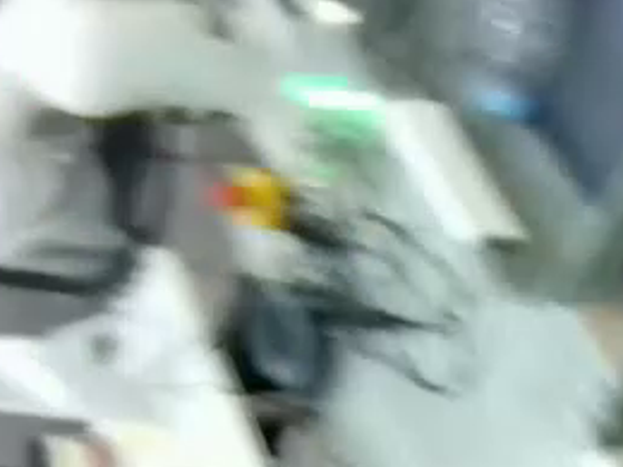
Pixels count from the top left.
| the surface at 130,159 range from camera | 2545 millimetres. |
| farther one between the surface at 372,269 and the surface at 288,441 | The surface at 288,441. |
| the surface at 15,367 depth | 1101 millimetres. |
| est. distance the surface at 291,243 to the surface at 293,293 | 89 millimetres. |
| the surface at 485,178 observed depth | 557 millimetres. |
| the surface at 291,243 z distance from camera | 1140 millimetres. |
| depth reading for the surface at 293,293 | 1076 millimetres. |
